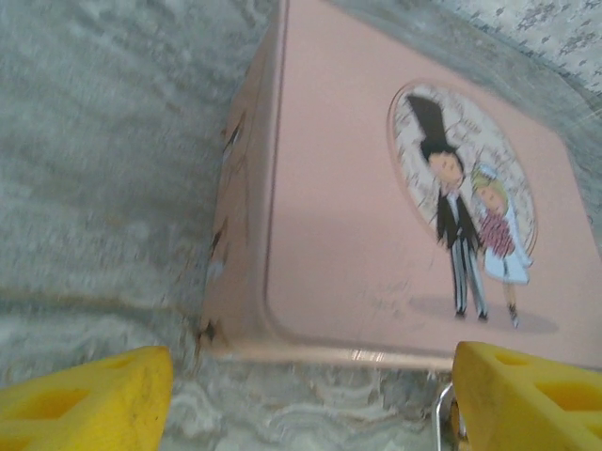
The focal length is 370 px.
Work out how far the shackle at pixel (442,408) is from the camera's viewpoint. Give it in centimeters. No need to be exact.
25 cm
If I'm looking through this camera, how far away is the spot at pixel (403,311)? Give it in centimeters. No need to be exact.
14 cm
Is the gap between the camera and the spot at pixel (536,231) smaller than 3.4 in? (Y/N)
N
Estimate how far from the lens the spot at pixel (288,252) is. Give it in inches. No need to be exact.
5 in
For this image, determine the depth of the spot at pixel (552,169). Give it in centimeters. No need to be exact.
25 cm
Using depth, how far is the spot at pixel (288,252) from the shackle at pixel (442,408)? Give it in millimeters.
193 mm
